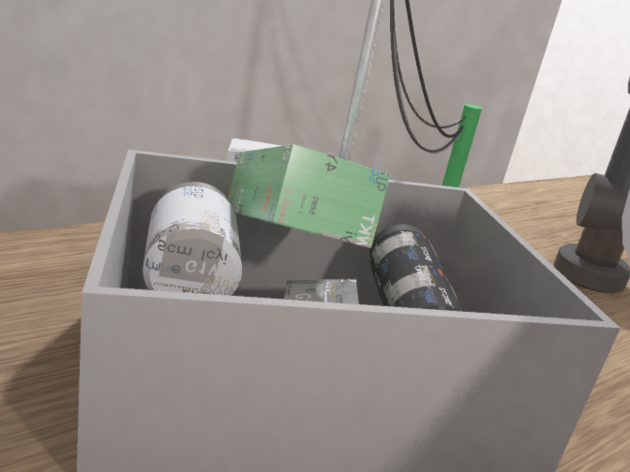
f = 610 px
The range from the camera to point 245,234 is 71.2 cm.
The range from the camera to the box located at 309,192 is 50.1 cm.
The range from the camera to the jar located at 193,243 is 51.1 cm.
